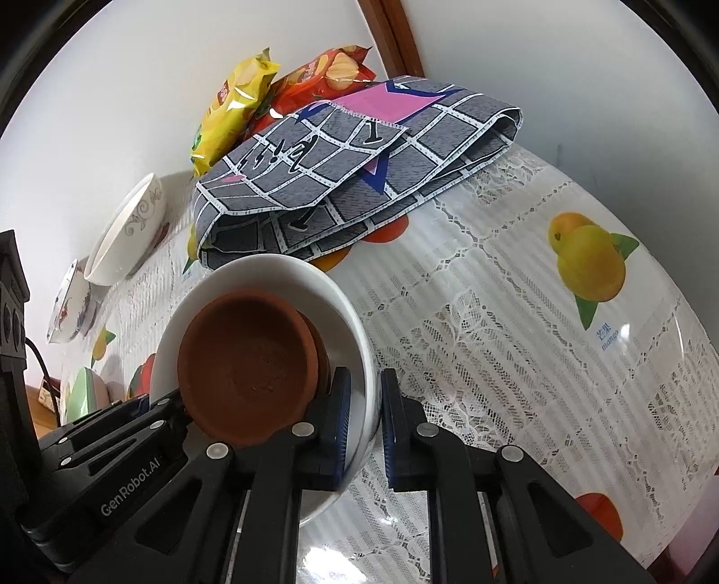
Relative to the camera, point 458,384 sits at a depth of 0.127m.
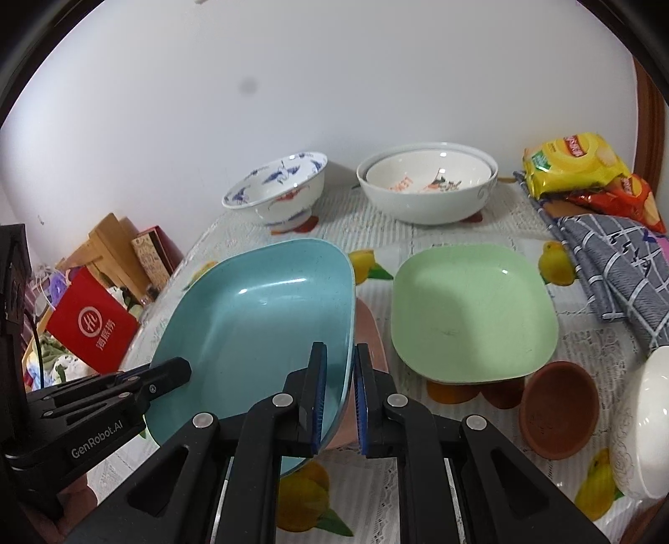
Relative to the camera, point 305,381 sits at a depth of 0.088m.
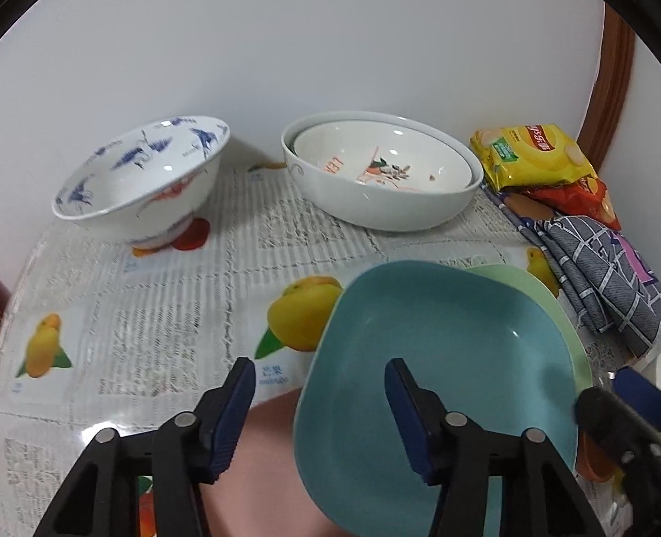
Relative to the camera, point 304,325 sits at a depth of 0.182m.
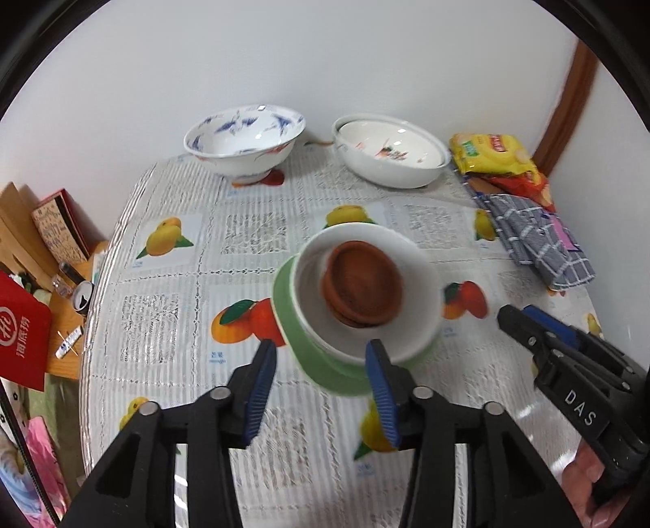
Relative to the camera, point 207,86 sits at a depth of 0.296m.
